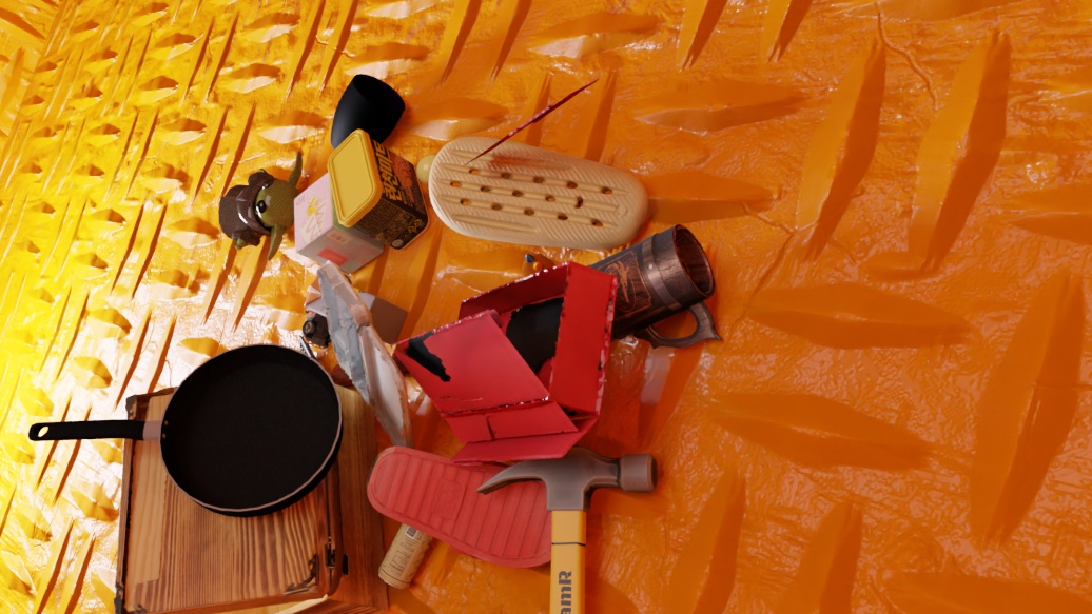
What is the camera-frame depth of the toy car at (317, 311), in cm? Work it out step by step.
Edge pixels: (324, 263), (320, 349)
Actual size parallel to the image plane ≈ 11.7 cm
Size in pixels = √((324 − 320)² + (349 − 263)²) = 86 px
Focal length ≈ 970 px
Depth = focal length × actual size / size in pixels = 970 × 11.7 / 86 = 132.0 cm
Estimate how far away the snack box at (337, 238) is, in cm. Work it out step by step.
Edge pixels: (299, 194), (359, 269)
Actual size parallel to the image plane ≈ 13.0 cm
Size in pixels = √((359 − 299)² + (269 − 194)²) = 96 px
Depth = focal length × actual size / size in pixels = 970 × 13.0 / 96 = 131.4 cm
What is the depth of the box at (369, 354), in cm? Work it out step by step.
Edge pixels: (318, 269), (412, 442)
Actual size parallel to the image plane ≈ 22.1 cm
Size in pixels = √((412 − 318)² + (442 − 269)²) = 197 px
Depth = focal length × actual size / size in pixels = 970 × 22.1 / 197 = 108.8 cm
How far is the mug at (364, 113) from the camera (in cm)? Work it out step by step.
Edge pixels: (335, 111), (404, 111)
Actual size parallel to the image plane ≈ 9.8 cm
Size in pixels = 404 − 335 = 69 px
Depth = focal length × actual size / size in pixels = 970 × 9.8 / 69 = 137.8 cm
